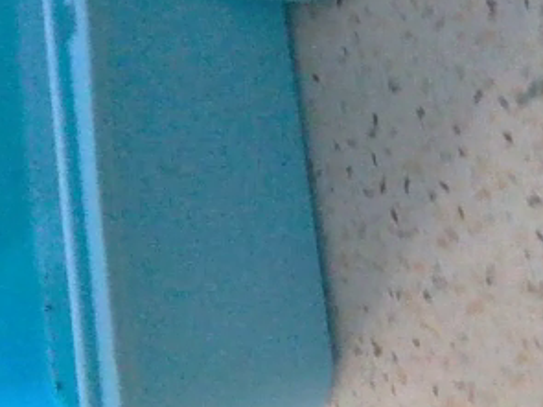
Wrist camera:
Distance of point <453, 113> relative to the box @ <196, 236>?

Best guess: 0.061 m.

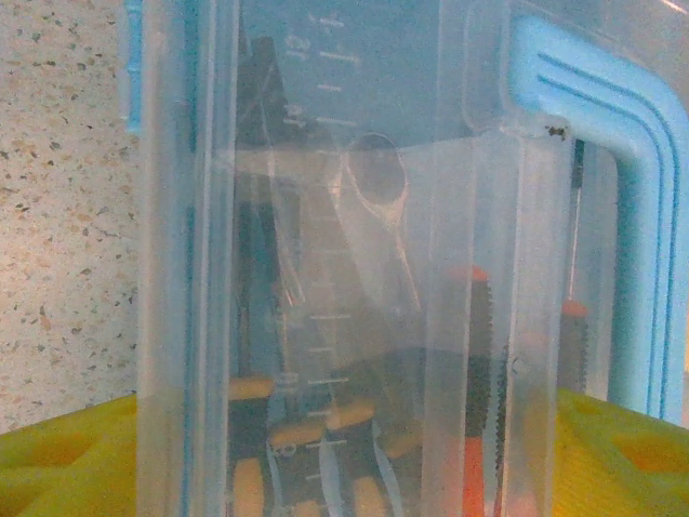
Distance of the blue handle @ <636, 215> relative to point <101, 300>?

Best guess: 0.175 m.

